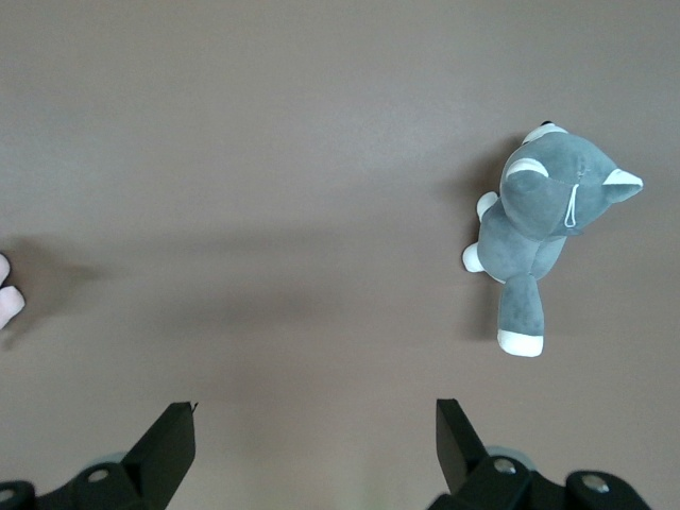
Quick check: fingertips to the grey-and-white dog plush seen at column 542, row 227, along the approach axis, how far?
about 29.1cm
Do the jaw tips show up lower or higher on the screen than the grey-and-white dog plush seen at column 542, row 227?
lower
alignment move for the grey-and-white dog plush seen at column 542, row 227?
23.2cm to the right, 5.8cm up
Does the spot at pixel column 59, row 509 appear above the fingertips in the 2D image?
no
